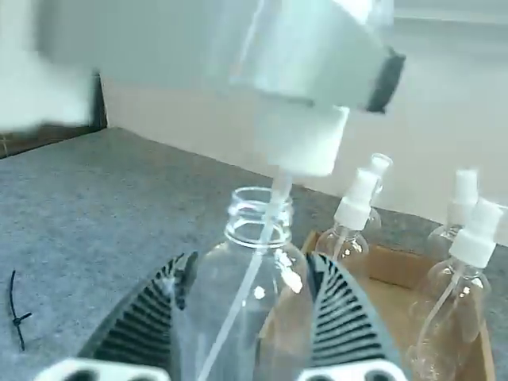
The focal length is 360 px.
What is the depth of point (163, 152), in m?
0.653
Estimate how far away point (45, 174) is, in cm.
55.9
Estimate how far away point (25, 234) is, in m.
0.420
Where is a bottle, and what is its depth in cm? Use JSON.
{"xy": [464, 198], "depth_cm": 26.7}
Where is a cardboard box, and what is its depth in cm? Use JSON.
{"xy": [395, 270], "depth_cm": 35.8}
